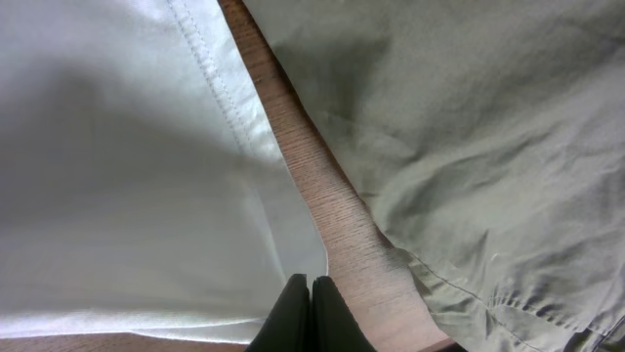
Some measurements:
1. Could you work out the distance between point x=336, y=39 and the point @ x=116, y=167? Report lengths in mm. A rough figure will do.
125
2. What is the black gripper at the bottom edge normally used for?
It is normally used for grasping and picking things up.
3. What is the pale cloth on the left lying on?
A brown wooden surface.
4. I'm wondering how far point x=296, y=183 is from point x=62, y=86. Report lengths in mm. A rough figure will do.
123
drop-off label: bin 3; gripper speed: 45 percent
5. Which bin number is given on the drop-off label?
The drop-off label gives bin 3.
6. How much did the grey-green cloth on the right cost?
Can't tell from the photo.
